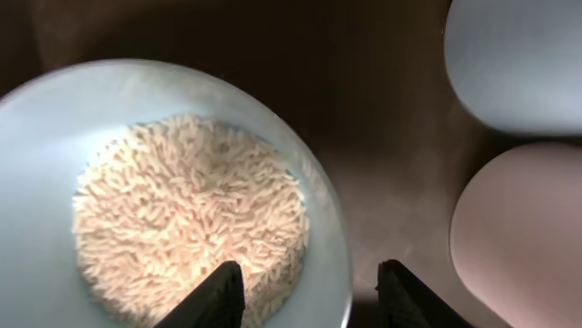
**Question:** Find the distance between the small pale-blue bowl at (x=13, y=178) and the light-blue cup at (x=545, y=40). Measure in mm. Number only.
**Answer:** 160

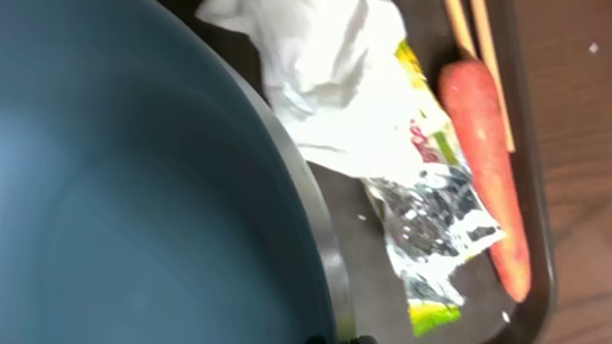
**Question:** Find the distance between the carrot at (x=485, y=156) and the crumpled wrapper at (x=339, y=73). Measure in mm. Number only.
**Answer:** 83

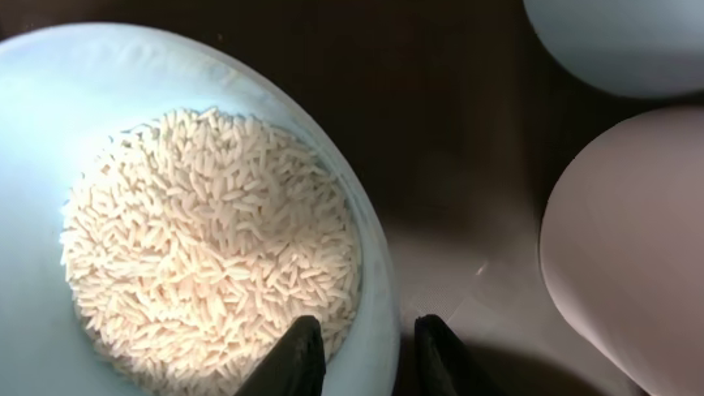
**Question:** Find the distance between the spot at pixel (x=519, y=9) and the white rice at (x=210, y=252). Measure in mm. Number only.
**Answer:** 113

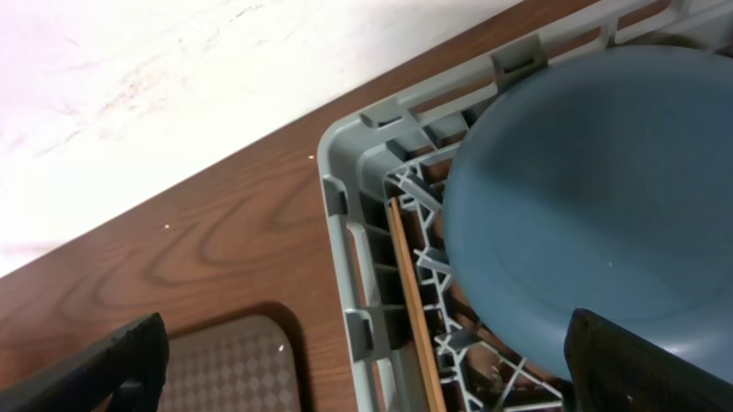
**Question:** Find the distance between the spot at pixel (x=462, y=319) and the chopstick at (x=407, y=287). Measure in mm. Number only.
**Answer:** 49

